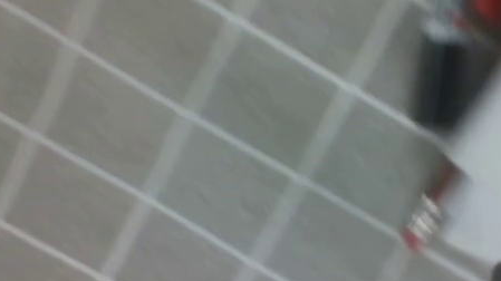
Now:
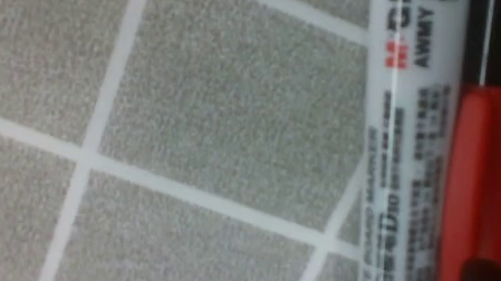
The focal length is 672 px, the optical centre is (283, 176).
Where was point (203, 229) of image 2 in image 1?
out of view
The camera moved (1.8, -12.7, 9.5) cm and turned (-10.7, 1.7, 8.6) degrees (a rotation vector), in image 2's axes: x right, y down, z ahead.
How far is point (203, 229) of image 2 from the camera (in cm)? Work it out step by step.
Same point in image 1: out of view, so can't triangulate
Depth by eye ≈ 13.3 cm
